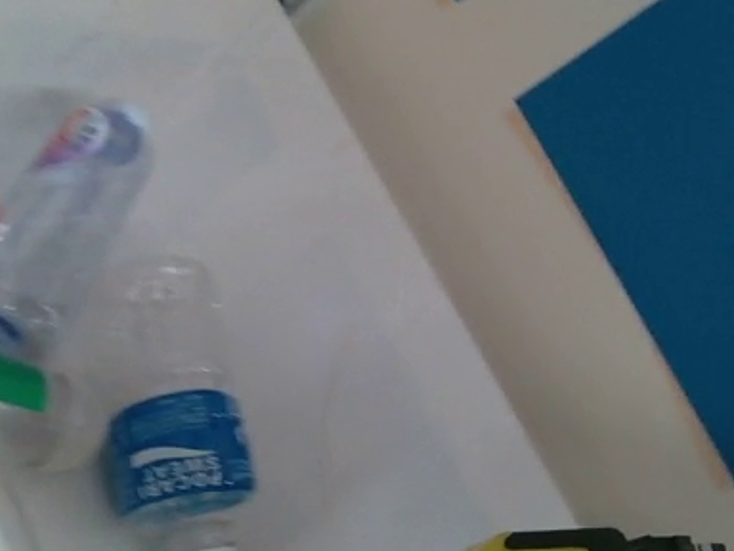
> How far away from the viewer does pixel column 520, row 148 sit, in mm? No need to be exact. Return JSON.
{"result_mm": 745}
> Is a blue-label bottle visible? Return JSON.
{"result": true}
